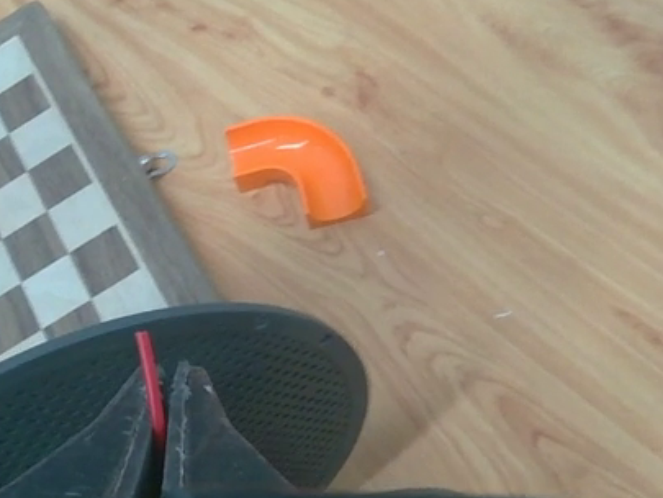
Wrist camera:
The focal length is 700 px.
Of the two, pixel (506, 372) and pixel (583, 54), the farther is pixel (583, 54).
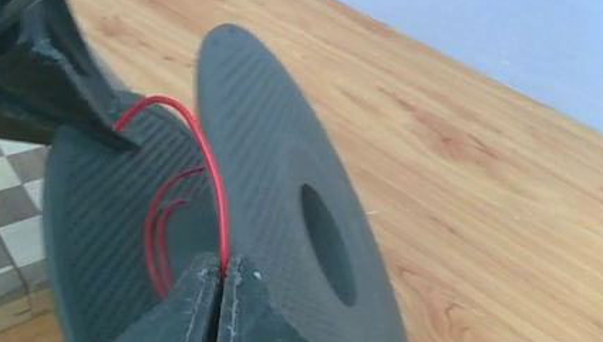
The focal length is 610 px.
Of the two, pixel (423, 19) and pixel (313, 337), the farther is pixel (423, 19).
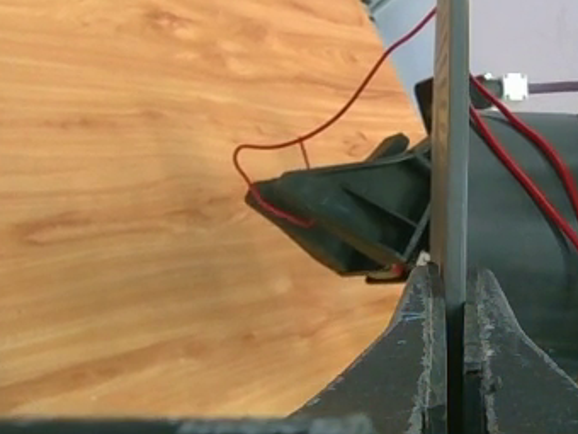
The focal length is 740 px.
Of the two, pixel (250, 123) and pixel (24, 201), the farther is pixel (250, 123).
